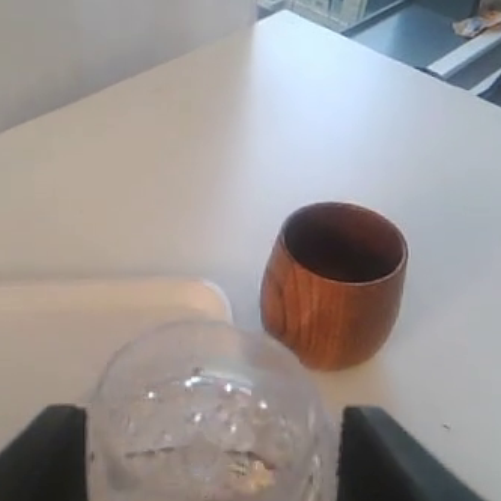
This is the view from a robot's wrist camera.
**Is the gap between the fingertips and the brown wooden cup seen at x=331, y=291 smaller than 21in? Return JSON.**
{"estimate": true}

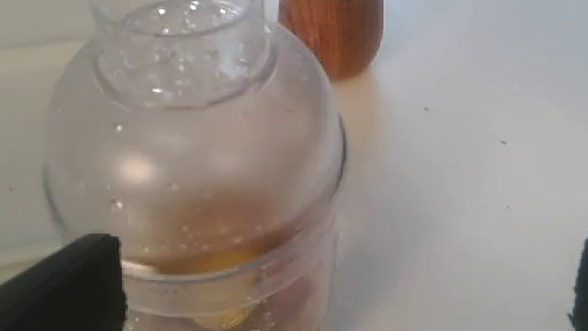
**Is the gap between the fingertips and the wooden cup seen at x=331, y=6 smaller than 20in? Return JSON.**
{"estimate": true}

